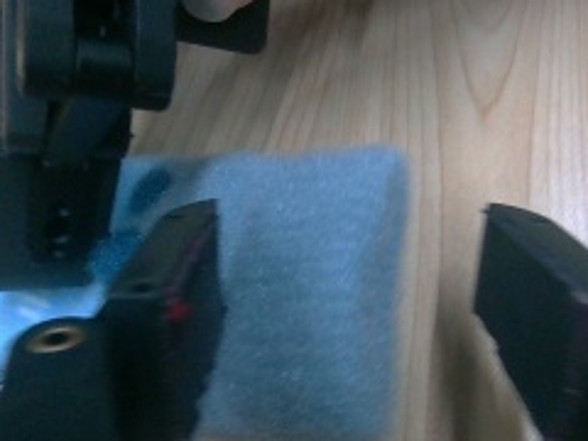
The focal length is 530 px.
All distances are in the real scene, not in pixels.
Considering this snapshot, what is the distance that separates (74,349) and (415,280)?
0.082 metres

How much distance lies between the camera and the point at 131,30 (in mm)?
94

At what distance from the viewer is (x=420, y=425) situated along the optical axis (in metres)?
0.109

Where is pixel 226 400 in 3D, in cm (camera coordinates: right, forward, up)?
(-1.2, 9.4, -3.2)

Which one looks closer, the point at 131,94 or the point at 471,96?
the point at 131,94

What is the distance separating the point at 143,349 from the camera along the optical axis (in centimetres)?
6.9

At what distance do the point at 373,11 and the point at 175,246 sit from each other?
128mm

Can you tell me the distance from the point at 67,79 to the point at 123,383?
5.1 centimetres

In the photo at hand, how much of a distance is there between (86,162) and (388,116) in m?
0.084

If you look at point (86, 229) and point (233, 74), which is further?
point (233, 74)

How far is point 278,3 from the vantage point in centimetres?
19.1

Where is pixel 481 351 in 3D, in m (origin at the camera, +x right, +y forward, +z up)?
(0.040, 0.113, -0.028)

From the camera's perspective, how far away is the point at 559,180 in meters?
0.129

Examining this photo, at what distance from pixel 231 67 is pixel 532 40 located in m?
0.094

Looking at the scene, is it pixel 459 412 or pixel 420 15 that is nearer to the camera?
pixel 459 412

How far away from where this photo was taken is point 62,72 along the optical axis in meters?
0.089

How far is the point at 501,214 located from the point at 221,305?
51 millimetres

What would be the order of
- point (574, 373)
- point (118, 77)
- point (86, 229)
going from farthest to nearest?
point (86, 229), point (118, 77), point (574, 373)

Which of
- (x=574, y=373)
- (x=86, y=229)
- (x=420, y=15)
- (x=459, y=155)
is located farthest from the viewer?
(x=420, y=15)

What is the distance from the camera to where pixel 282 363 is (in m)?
0.100

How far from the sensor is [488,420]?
4.18 inches

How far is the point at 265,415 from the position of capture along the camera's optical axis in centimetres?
10.2

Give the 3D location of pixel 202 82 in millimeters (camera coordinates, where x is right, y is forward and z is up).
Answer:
(-31, 180, 46)
